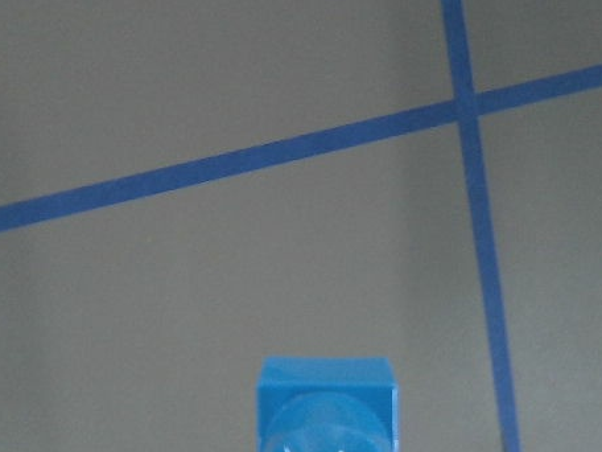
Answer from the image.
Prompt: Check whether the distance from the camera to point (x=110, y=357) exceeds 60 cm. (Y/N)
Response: N

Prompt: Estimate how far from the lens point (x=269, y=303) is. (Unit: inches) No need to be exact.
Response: Maybe 11 in.

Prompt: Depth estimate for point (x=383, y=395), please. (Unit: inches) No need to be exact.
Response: Close to 5 in.

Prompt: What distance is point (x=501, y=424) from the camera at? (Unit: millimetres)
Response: I'd say 316 mm.

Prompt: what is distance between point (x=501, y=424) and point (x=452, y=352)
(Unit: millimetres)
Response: My estimate is 50 mm.

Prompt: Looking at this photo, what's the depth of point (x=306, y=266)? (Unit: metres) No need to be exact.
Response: The depth is 0.29 m.

